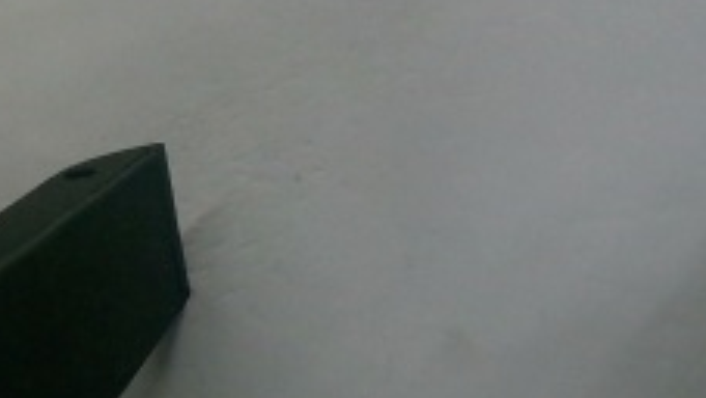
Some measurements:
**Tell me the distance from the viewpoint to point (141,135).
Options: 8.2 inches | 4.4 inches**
4.4 inches

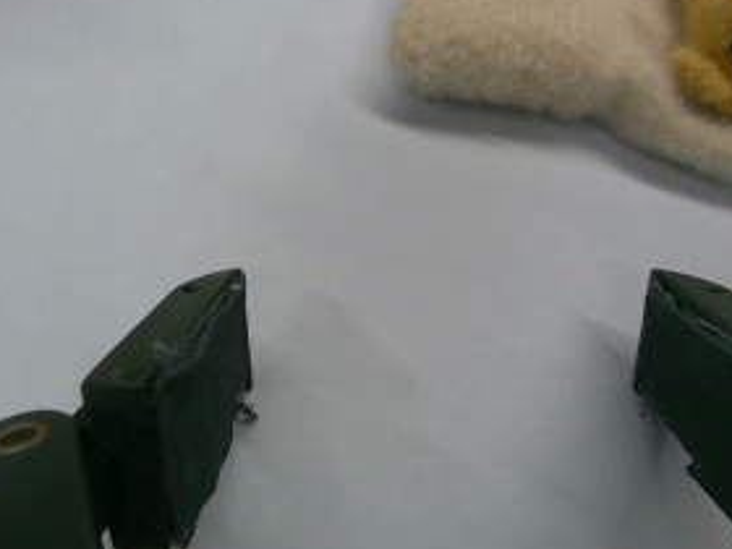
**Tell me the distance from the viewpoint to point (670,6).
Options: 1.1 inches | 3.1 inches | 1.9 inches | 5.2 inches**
5.2 inches

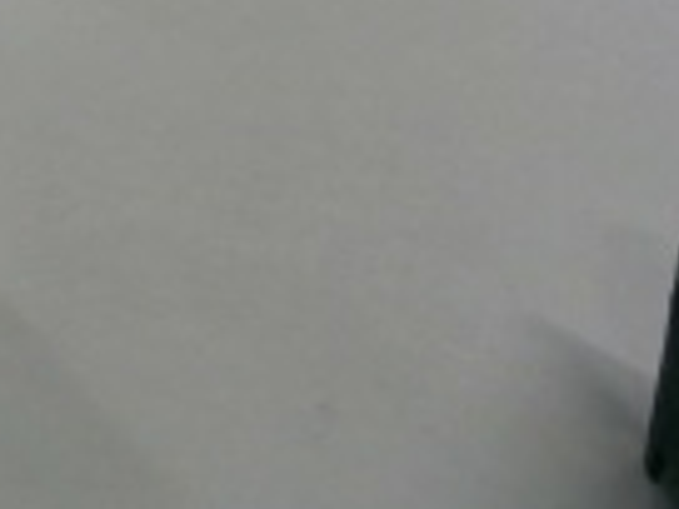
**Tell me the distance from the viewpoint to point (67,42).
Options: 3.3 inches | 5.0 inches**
5.0 inches

